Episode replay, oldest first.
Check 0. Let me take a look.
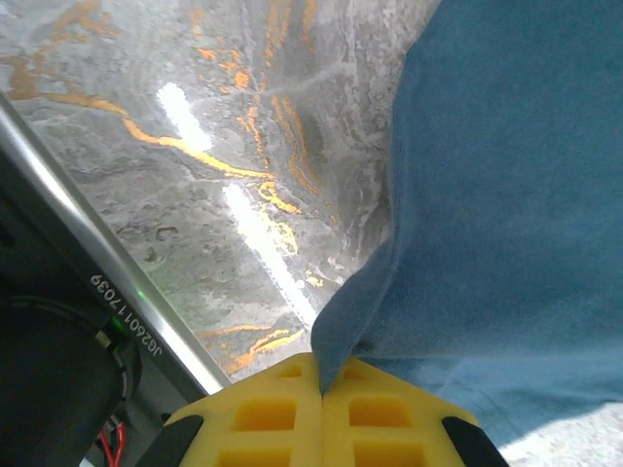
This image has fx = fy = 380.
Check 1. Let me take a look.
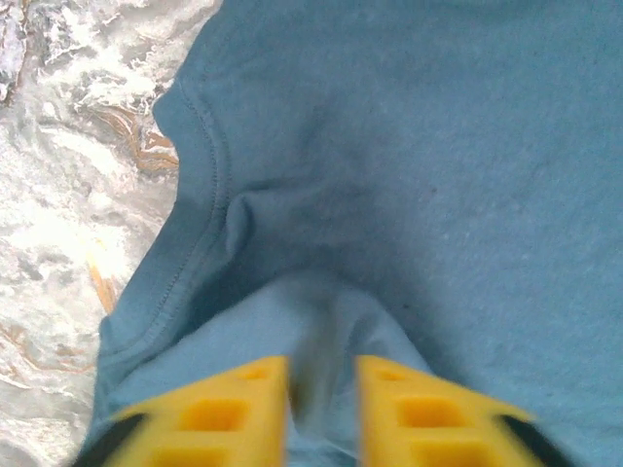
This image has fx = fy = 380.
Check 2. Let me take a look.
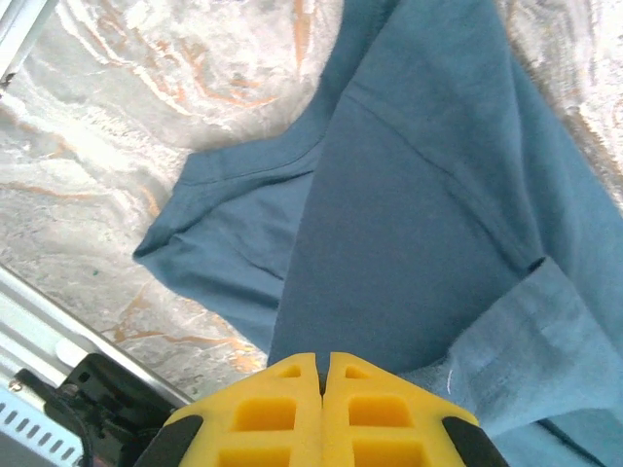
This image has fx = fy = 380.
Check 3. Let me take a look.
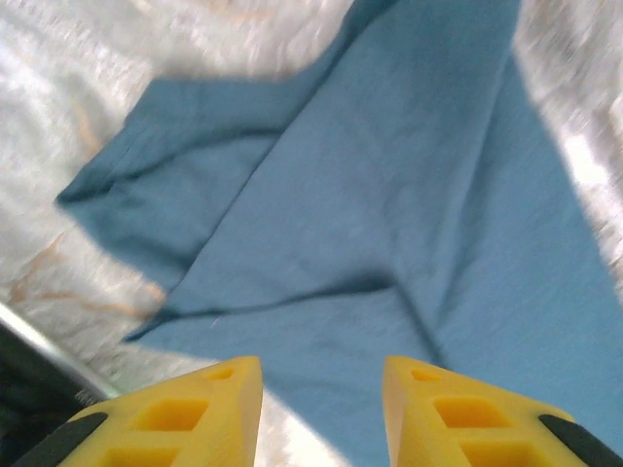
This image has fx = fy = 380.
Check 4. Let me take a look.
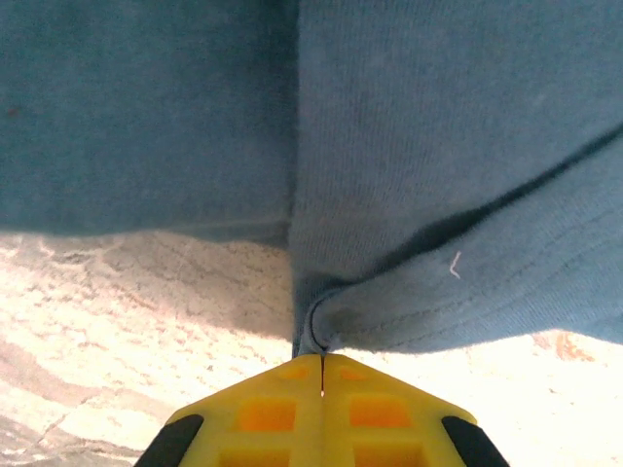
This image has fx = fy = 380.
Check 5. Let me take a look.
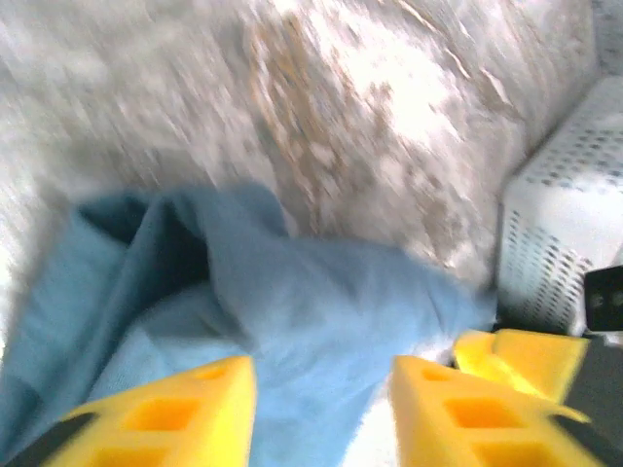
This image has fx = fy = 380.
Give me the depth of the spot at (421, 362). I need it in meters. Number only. 0.085
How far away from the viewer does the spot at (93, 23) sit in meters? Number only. 0.101
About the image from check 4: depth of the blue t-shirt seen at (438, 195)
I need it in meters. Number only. 0.068
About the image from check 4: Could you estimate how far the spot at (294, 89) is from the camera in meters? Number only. 0.065
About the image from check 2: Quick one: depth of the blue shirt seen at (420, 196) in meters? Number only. 0.241
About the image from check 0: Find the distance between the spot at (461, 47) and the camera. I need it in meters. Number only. 0.116
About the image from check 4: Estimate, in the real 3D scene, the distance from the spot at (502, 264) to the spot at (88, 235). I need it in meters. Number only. 0.084
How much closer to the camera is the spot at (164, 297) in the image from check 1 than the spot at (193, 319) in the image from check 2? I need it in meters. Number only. 0.094
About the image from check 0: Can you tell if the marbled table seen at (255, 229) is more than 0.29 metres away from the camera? nope
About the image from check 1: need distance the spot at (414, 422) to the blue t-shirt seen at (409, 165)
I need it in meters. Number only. 0.127
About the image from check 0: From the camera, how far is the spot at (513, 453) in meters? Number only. 0.188
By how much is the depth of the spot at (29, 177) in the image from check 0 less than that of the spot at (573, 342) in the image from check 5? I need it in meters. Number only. 0.041
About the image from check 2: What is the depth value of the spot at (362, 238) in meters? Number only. 0.232
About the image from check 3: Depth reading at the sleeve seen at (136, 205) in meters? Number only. 0.197
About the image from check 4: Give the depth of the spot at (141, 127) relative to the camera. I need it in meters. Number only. 0.067
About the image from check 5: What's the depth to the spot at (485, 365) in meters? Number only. 0.231
